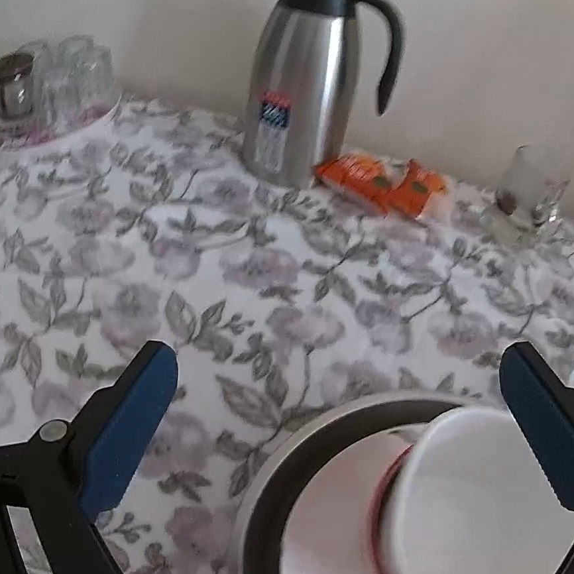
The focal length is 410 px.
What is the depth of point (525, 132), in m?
0.56
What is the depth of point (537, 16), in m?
0.46
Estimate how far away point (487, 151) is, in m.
0.59
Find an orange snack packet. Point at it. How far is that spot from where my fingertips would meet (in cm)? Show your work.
Where the fingertips would meet: at (334, 338), depth ≈ 13.1 cm
Orange snack packet: at (357, 175), depth ≈ 47.8 cm
Ahead = object depth - fingertip depth = 47.8 - 13.1 = 34.7 cm
Right of the fingertips ≈ 2.6 cm
Down from the fingertips ≈ -10.2 cm
Straight-line distance = √(ahead² + right² + down²) = √(34.7² + 2.6² + (-10.2)²) = 36.3 cm
